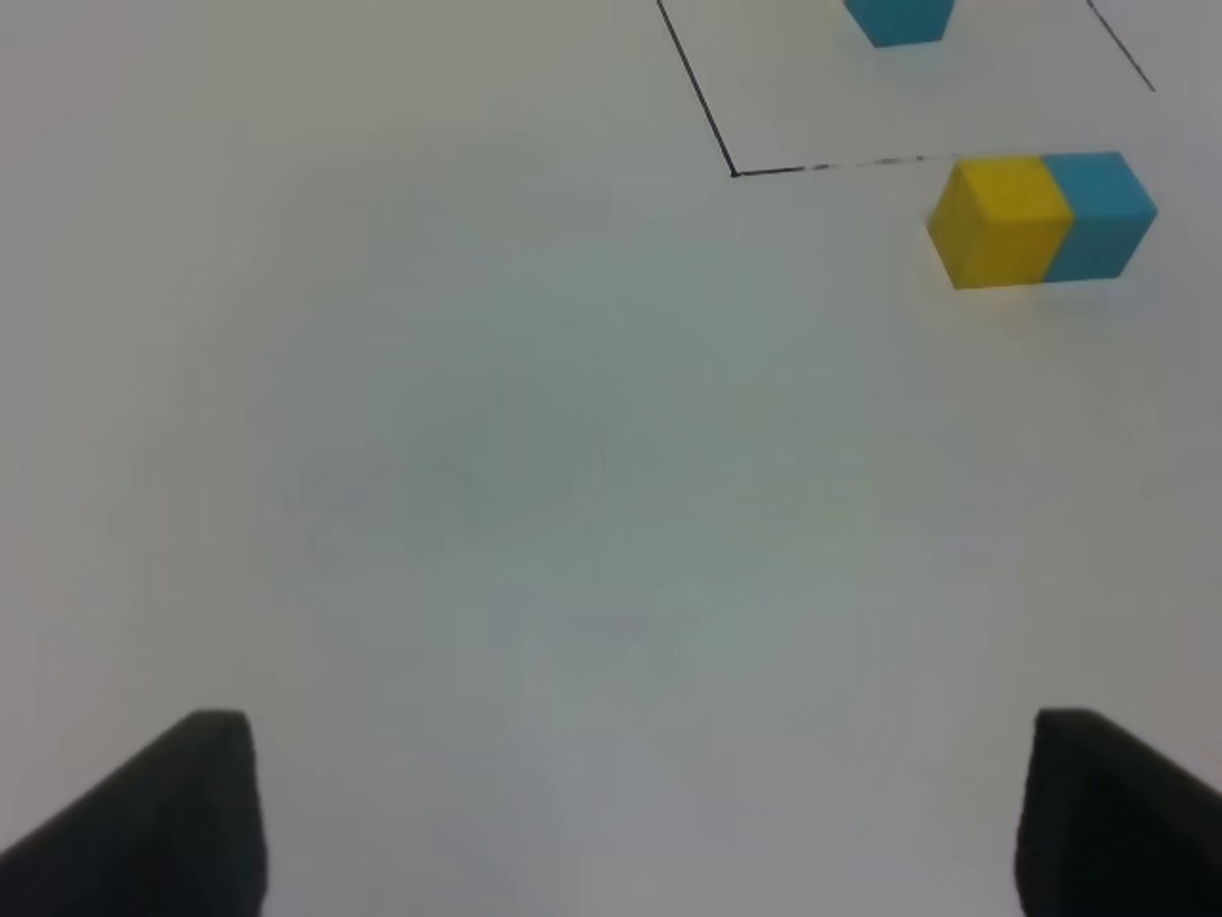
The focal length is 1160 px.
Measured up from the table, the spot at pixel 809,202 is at 0 millimeters.
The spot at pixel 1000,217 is 34 millimeters above the table.
